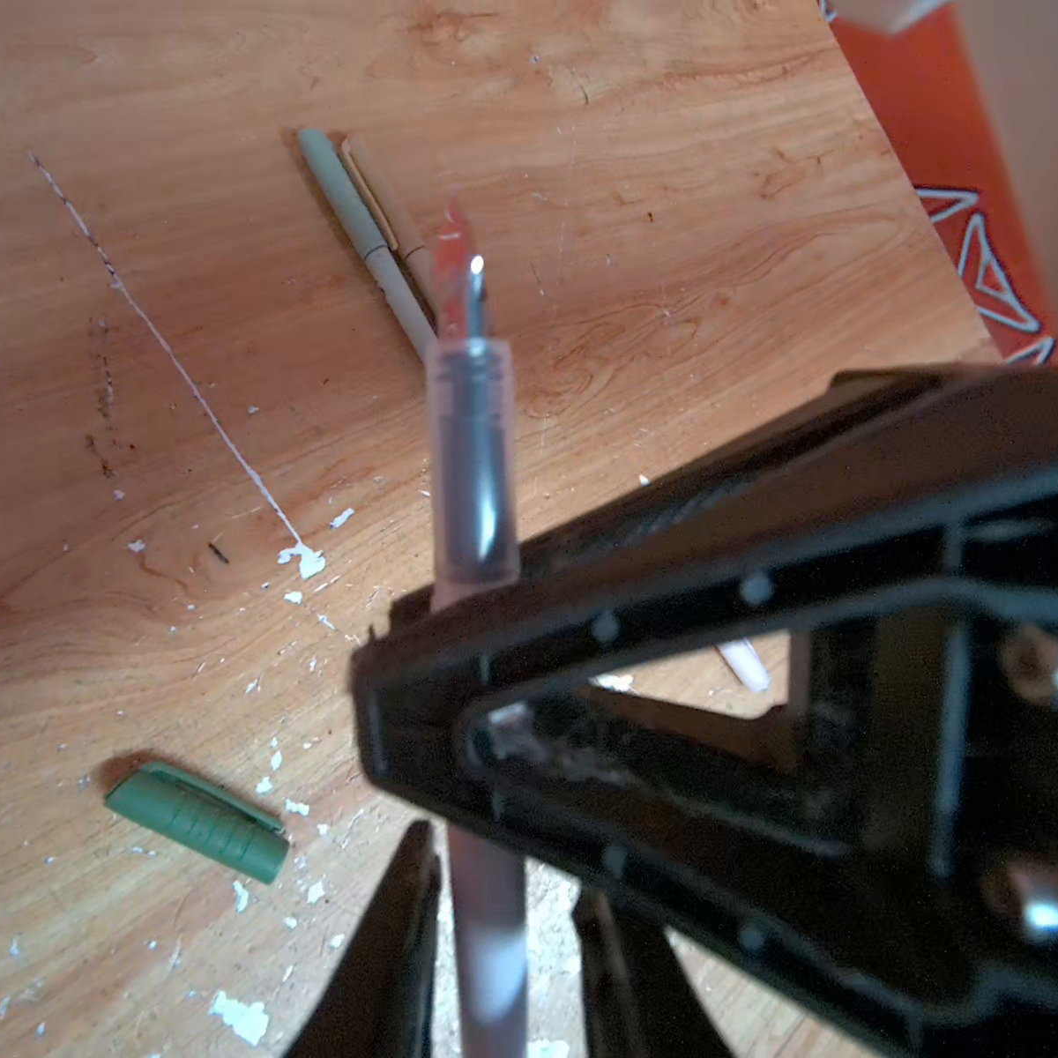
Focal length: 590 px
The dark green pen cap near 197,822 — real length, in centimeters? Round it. roughly 6 cm
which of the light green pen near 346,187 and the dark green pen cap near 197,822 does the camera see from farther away the light green pen
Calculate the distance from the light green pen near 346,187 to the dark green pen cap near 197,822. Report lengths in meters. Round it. roughly 0.24 m
